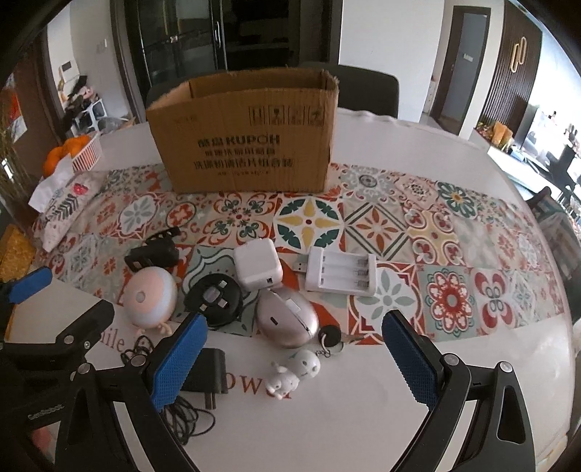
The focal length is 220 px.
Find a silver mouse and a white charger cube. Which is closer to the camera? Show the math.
Silver mouse: at (285, 318), depth ≈ 18.3 cm
White charger cube: at (258, 267), depth ≈ 21.1 cm
Compare the depths: 18.3 < 21.1
Closer: silver mouse
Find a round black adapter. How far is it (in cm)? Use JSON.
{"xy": [214, 294], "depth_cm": 19.6}
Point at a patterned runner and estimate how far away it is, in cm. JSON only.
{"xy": [381, 225], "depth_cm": 28.0}
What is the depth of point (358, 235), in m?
0.27
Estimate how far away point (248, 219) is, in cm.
28.4
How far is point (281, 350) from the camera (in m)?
0.19
